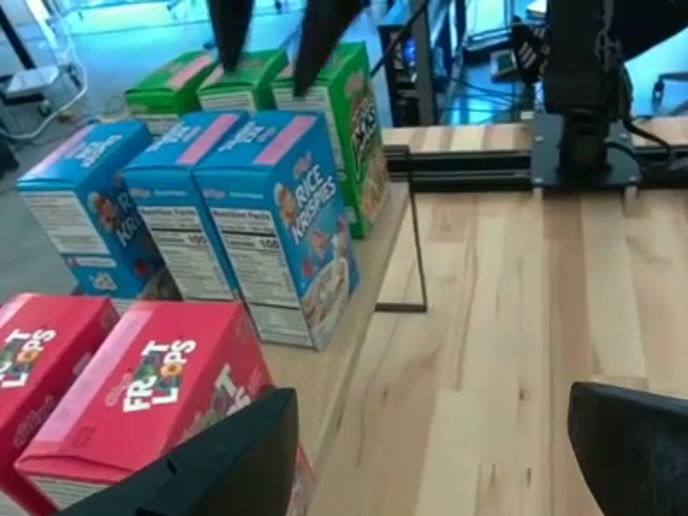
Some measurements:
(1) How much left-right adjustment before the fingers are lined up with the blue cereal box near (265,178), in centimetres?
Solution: Estimate: 6.5 cm left.
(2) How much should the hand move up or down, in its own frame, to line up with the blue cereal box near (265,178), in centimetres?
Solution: Shift 2.6 cm up.
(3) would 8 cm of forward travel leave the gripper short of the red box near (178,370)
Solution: no
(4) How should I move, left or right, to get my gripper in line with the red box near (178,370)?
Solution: Going by the photo, left.
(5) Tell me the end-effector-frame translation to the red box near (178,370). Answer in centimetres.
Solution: You'd move 7.3 cm left, 2.0 cm down and 6.0 cm forward.
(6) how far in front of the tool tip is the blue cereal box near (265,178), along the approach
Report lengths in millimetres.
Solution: Close to 174 mm.
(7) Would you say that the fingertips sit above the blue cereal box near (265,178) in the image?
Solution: No.
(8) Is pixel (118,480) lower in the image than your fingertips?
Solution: Yes.
